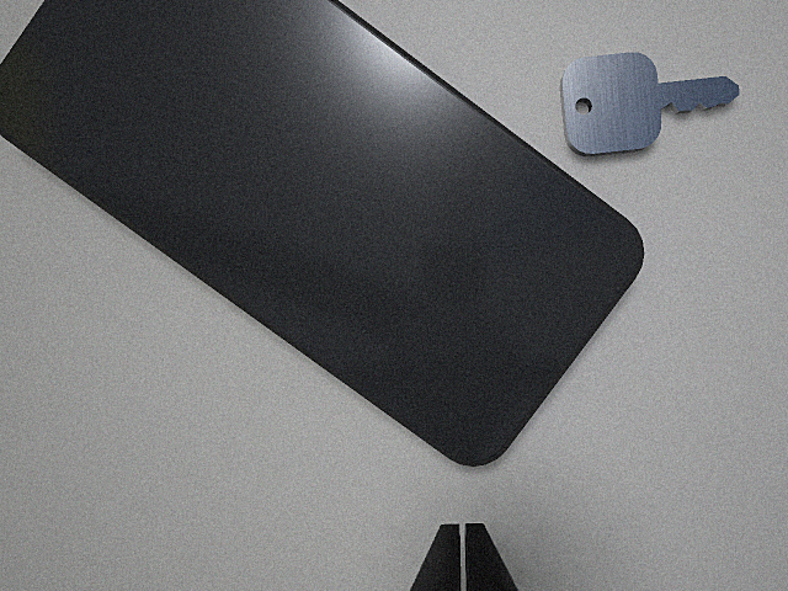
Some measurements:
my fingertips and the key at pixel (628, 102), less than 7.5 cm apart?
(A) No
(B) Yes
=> A
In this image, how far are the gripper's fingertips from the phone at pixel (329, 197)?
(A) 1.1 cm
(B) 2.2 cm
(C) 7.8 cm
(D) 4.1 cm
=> C
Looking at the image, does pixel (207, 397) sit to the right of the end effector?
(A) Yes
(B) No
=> B
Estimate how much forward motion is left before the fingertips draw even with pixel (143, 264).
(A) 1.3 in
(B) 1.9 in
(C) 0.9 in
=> A
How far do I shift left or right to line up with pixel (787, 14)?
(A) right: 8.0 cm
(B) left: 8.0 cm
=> A
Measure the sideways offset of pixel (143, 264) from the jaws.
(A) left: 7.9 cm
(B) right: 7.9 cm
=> A
